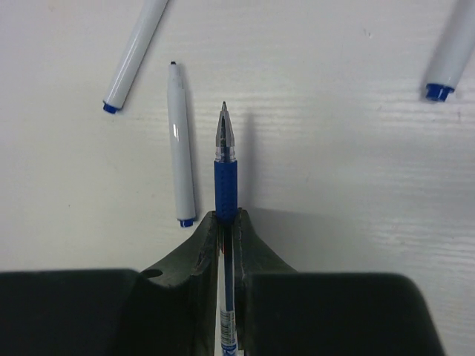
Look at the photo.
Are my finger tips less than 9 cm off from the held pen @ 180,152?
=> yes
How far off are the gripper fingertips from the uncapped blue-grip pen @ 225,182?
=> ~3 cm
